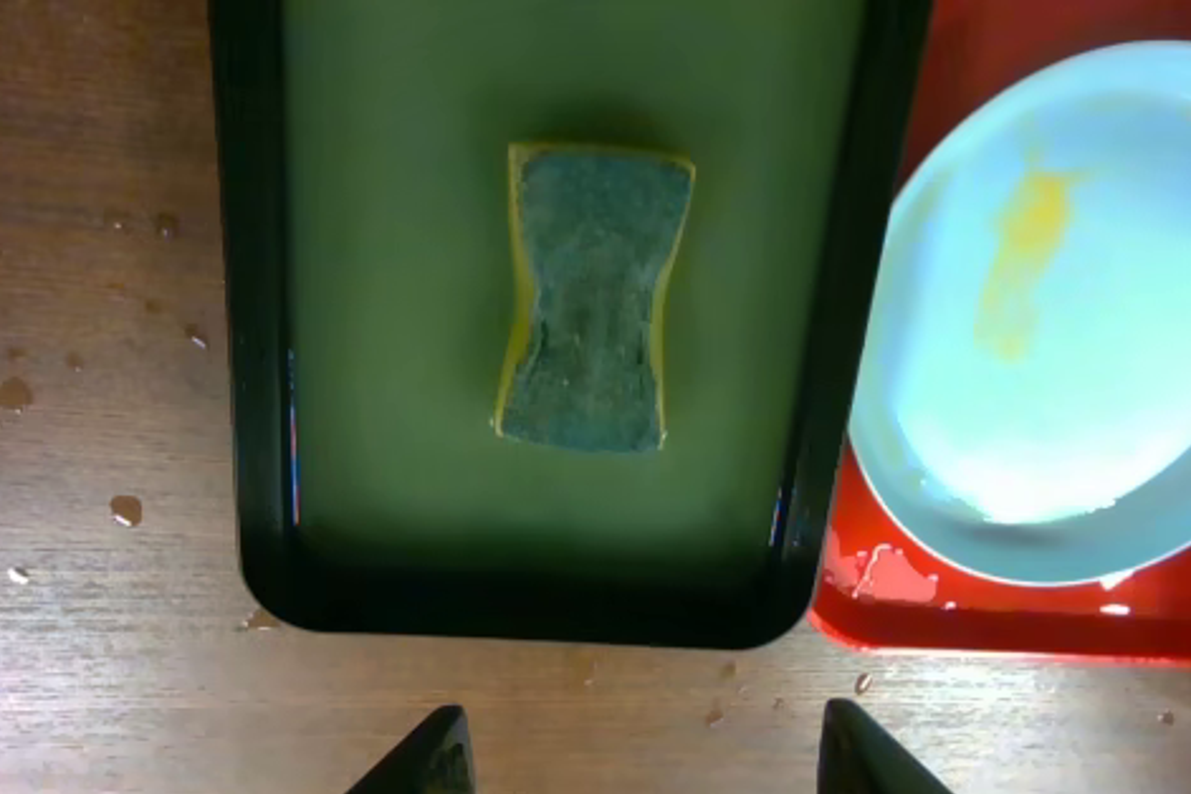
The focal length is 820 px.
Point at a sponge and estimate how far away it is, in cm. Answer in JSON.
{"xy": [595, 198], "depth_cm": 24.1}
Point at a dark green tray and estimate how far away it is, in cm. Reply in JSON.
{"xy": [709, 87], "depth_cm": 25.5}
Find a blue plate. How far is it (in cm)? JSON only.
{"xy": [1131, 254], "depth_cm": 28.9}
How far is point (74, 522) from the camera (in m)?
0.29
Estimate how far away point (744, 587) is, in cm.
31.0
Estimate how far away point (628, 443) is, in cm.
26.8
